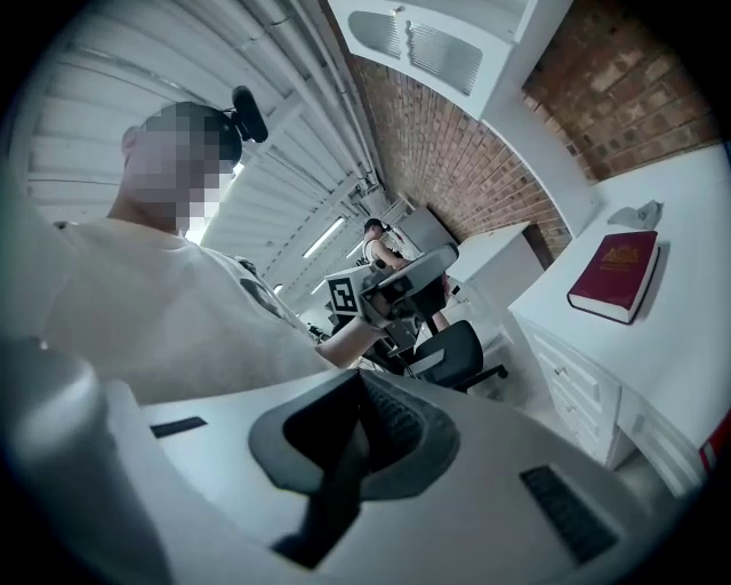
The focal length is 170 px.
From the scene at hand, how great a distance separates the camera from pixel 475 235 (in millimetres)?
1709

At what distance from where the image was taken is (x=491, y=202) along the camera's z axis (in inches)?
42.80

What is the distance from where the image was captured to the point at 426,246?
8.060ft

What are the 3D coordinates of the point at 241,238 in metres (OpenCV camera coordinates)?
(-1.881, -0.768, 2.310)

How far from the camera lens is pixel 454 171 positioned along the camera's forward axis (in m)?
1.203

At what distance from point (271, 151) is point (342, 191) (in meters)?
1.629

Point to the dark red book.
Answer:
[617, 275]

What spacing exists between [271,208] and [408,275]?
2.816 metres

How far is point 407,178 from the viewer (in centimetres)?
222.5

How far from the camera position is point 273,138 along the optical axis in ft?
4.004

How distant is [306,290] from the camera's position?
463.8 cm

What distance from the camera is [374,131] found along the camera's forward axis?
1698 mm

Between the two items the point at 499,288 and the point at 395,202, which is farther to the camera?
the point at 395,202

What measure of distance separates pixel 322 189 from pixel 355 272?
3.131m

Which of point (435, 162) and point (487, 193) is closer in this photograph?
point (487, 193)

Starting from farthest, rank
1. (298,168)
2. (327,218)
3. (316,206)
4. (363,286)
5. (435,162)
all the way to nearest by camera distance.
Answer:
1. (327,218)
2. (316,206)
3. (298,168)
4. (435,162)
5. (363,286)

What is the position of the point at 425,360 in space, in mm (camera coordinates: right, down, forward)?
(300, 351, 775)

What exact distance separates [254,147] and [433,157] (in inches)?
64.10
